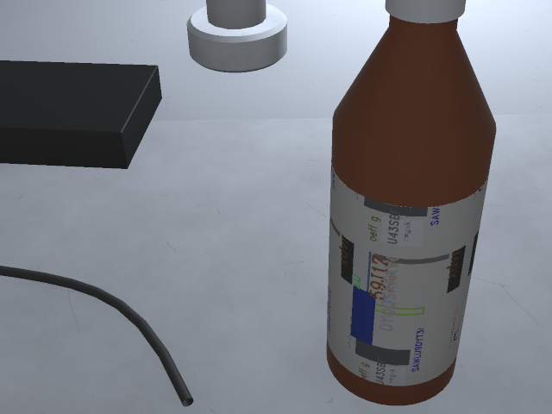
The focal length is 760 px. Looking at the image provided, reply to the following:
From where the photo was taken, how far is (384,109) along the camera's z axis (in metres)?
0.29

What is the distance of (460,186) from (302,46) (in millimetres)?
449

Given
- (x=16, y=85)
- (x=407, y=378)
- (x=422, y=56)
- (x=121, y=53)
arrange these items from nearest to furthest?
(x=422, y=56)
(x=407, y=378)
(x=16, y=85)
(x=121, y=53)

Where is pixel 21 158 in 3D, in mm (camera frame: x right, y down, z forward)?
(-188, -36, 558)

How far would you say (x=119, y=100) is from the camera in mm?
572

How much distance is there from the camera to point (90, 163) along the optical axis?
1.815 ft

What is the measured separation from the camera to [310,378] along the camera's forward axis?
0.39 metres

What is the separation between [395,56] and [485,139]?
0.05 metres

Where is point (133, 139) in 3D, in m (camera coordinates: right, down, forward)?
(-0.106, -0.050, 0.563)

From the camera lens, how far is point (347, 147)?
1.003ft

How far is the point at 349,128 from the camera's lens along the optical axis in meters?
0.30

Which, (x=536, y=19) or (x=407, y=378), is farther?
(x=536, y=19)

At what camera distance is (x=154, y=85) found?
0.61 metres

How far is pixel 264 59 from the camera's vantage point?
676 mm

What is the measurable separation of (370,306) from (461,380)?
3.26 inches

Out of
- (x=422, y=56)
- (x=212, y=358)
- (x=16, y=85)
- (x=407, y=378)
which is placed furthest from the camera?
(x=16, y=85)

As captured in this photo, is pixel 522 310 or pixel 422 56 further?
pixel 522 310

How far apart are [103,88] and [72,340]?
240 millimetres

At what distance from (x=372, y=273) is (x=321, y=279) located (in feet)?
0.41

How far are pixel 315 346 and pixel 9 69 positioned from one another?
1.215 feet

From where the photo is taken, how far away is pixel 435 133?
11.38 inches

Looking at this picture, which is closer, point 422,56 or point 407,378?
point 422,56

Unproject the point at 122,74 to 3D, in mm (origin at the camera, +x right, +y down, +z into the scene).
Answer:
(-124, -106, 608)
